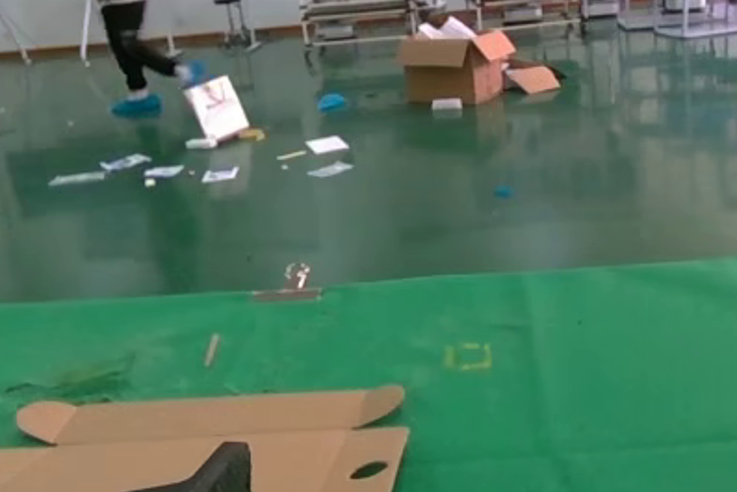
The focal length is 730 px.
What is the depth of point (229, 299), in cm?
75.7
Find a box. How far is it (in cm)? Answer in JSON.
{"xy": [448, 65], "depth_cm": 433.5}
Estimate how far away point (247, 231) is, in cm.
300.8
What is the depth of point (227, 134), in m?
4.050
